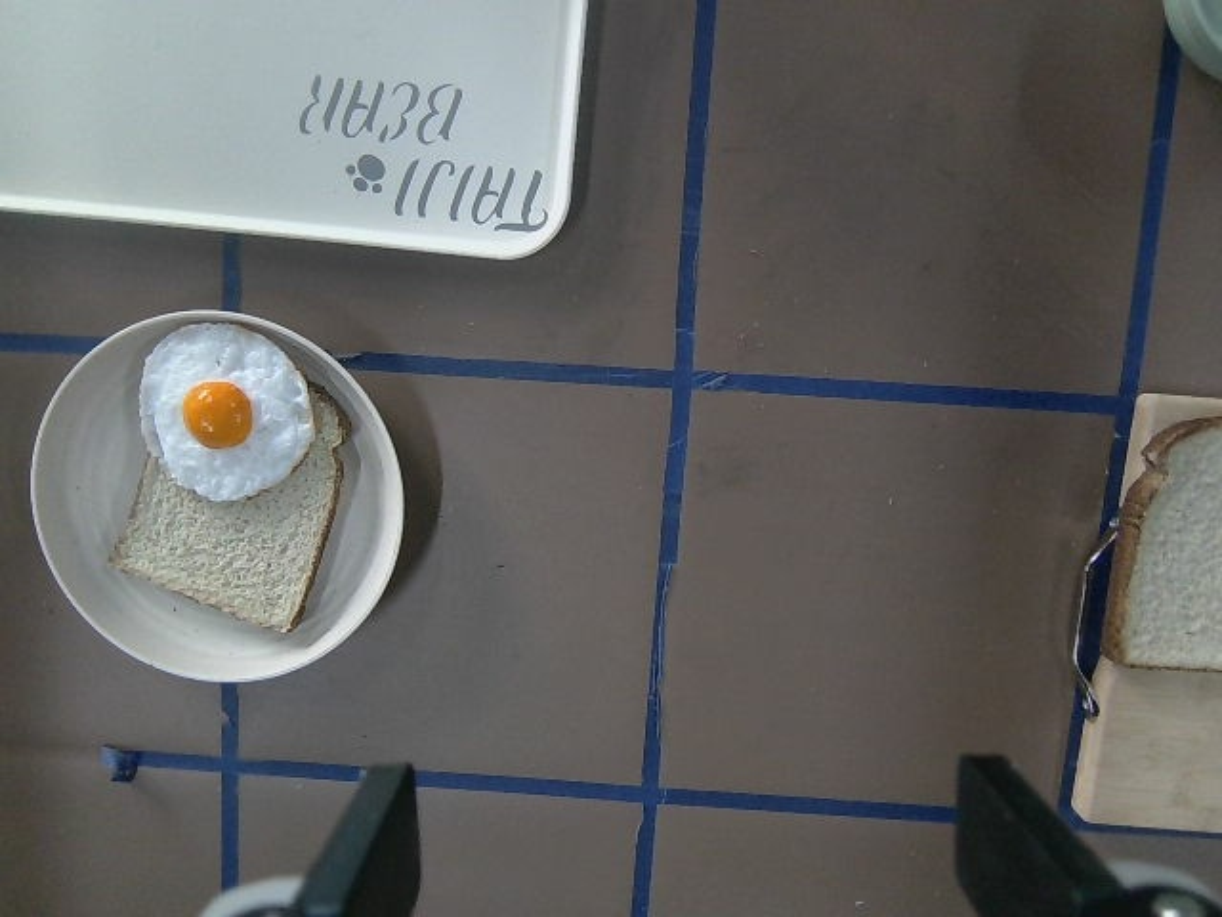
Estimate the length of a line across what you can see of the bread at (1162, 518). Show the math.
Actual span ≈ 12.4 cm
Endpoints: (1162, 432), (1162, 667)
Span in the image = 667 - 432 = 235 px
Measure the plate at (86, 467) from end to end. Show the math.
Actual span ≈ 19.6 cm
Endpoints: (46, 410), (386, 580)
Span in the image = sqrt((386 - 46)^2 + (580 - 410)^2) = 380 px
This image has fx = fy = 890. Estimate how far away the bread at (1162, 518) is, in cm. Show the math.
Depth = focal length * actual span / span in the image = 890 * 12.4 / 235 = 47.0 cm
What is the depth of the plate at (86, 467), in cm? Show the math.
Depth = focal length * actual span / span in the image = 890 * 19.6 / 380 = 45.9 cm
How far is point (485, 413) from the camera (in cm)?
48.3
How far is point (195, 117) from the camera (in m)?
0.46
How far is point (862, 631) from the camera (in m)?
0.49
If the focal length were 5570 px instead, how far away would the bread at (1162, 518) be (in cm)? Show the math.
Depth = focal length * actual span / span in the image = 5570 * 12.4 / 235 = 293.9 cm
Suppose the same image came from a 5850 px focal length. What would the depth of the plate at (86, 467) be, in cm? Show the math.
Depth = focal length * actual span / span in the image = 5850 * 19.6 / 380 = 301.7 cm
